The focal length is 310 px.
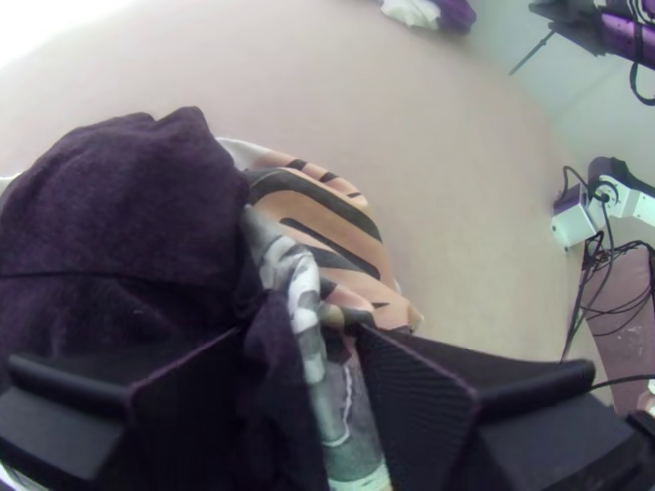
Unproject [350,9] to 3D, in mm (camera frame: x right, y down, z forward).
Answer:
(44, -360, 379)

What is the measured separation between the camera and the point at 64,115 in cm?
18.9

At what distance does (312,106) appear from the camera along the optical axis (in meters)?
0.277

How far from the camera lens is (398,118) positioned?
1.027 feet

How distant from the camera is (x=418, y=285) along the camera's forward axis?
0.252 metres

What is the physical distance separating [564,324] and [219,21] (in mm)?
573

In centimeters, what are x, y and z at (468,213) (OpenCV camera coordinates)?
(14.8, -3.4, 30.3)

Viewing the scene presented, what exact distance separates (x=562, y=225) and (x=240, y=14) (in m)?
0.521

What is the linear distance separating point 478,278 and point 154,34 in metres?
0.429

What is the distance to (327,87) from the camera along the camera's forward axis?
293 millimetres

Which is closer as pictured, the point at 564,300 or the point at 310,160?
the point at 310,160

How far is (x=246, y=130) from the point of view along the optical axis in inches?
9.61

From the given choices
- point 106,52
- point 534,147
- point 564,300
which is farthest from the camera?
point 534,147

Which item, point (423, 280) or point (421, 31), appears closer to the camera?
point (423, 280)

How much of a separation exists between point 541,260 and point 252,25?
1.489 feet

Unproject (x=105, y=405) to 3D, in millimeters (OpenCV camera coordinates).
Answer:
(-33, 25, 34)

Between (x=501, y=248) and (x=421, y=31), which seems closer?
(x=501, y=248)

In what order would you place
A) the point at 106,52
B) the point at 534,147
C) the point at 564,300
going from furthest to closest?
the point at 534,147 > the point at 564,300 > the point at 106,52

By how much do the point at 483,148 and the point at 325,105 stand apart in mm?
216

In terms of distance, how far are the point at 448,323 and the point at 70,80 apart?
42.9cm

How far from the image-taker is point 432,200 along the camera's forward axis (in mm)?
289

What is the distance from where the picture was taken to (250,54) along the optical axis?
0.912ft

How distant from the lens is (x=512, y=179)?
361mm
